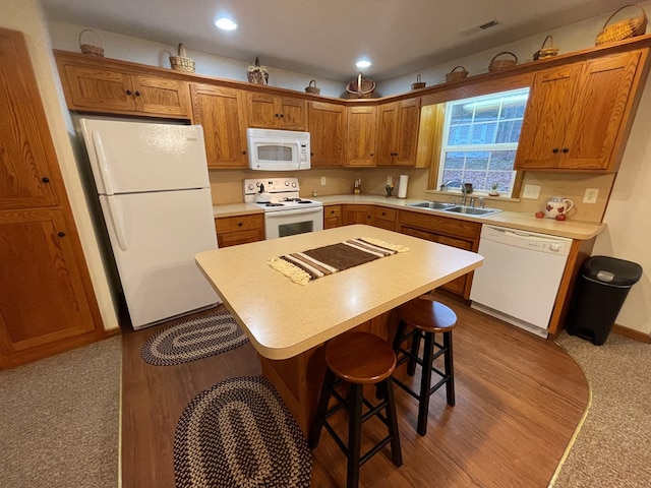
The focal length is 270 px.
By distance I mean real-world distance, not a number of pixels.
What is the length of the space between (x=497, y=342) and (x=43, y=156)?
3.53 m

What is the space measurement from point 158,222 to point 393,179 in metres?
2.99

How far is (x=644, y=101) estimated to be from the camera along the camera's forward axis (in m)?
1.92

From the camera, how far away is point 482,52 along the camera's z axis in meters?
2.69

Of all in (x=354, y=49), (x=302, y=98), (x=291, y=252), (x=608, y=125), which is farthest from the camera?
(x=302, y=98)

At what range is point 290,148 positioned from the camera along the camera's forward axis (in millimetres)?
3152

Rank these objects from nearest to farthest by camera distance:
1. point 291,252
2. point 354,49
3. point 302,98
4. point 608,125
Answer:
point 291,252, point 608,125, point 354,49, point 302,98

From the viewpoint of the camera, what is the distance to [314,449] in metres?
1.33

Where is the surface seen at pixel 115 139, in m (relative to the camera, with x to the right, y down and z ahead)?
(-1.48, -0.74, 1.87)

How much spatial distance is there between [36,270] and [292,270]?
6.37 ft

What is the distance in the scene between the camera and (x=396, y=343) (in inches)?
61.1

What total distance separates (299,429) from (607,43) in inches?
125

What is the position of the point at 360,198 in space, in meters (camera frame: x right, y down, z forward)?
(0.49, -0.63, 3.70)

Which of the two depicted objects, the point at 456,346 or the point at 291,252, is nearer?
the point at 291,252

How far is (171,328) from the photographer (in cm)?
230

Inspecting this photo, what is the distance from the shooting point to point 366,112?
351 centimetres

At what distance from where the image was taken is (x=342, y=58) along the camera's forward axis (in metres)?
2.91

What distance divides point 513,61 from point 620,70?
29.9 inches

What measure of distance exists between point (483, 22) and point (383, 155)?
1.59 metres

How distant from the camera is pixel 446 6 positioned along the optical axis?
192cm

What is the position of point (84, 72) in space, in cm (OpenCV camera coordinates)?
(-188, -134, 207)

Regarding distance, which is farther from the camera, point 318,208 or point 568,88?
point 318,208

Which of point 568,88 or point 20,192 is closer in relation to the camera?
point 20,192
